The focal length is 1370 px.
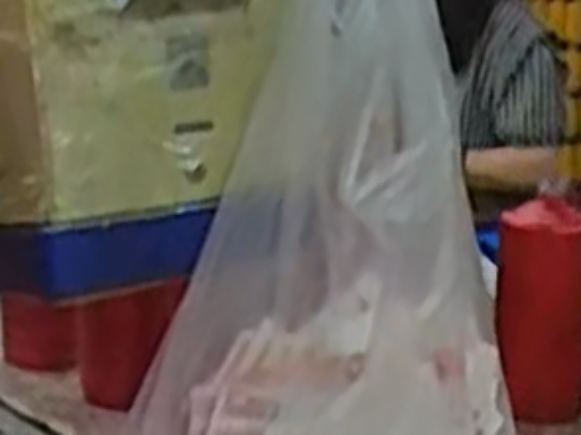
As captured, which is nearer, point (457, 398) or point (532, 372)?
point (457, 398)

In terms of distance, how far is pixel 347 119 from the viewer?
545 millimetres

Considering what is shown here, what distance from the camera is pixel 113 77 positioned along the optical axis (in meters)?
0.53

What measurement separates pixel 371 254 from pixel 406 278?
29 millimetres

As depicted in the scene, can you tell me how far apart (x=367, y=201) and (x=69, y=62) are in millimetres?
127

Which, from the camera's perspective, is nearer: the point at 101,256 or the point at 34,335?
the point at 101,256

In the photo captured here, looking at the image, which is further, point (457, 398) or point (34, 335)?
point (34, 335)

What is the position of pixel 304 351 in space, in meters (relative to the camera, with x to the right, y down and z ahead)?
(0.006, 0.056, 0.581)

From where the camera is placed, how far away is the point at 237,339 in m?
0.57

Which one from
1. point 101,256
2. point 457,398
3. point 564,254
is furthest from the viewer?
point 564,254

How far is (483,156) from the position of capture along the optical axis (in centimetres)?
212.4

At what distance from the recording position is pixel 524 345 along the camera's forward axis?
108.1 centimetres

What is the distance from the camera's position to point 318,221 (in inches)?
22.28

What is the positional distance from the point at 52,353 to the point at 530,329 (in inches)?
15.52

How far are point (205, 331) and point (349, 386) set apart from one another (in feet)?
0.21

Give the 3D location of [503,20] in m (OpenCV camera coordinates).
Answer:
(0.333, -0.309, 2.131)

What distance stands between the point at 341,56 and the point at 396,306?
10.4 centimetres

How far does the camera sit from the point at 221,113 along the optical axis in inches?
21.54

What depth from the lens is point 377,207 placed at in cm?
53.8

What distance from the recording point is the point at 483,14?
2.17m

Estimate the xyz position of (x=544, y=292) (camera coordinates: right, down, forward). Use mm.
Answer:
(200, 59, 1078)

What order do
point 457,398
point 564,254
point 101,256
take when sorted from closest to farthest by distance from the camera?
point 101,256 → point 457,398 → point 564,254

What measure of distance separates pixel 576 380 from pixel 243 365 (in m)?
0.60
